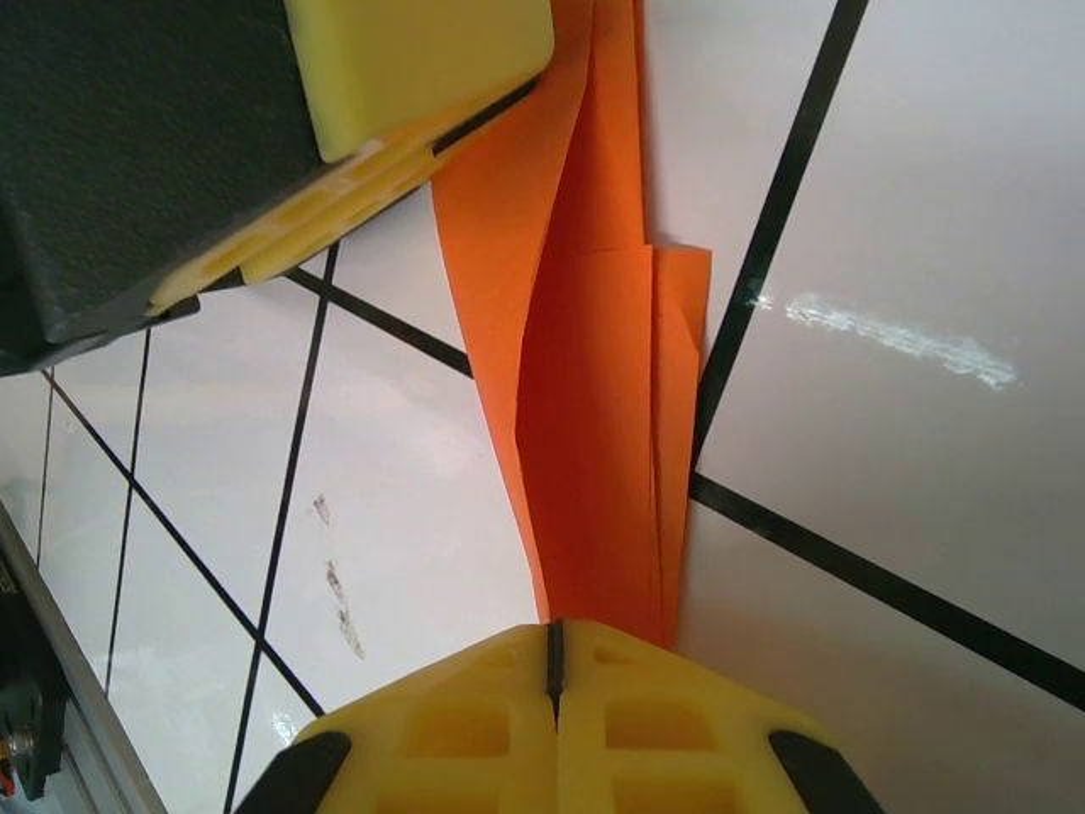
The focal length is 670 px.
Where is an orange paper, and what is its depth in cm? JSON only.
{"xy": [582, 317], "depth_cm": 10.5}
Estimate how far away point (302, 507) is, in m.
0.169
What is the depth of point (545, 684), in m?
0.072
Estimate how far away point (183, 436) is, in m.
0.214
